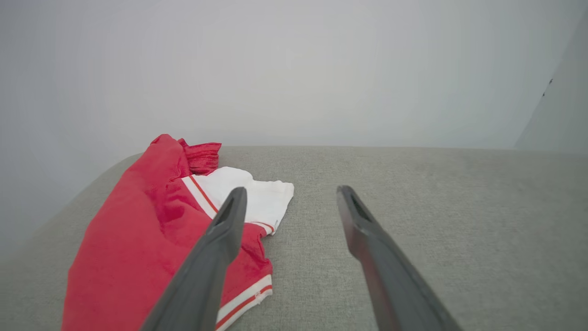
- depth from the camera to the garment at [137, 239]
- 0.201 m
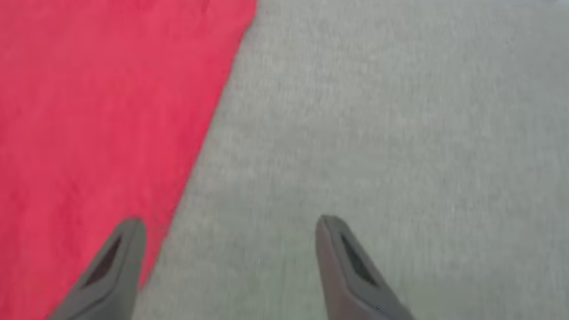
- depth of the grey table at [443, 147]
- 0.254 m
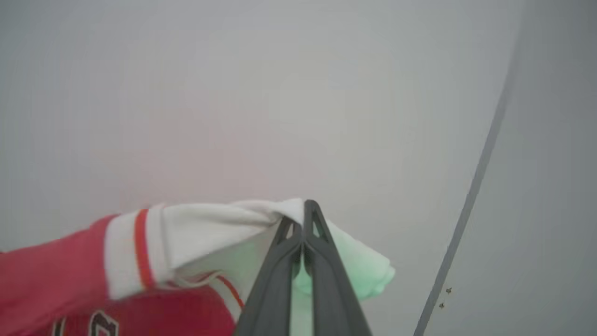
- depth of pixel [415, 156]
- 0.319 m
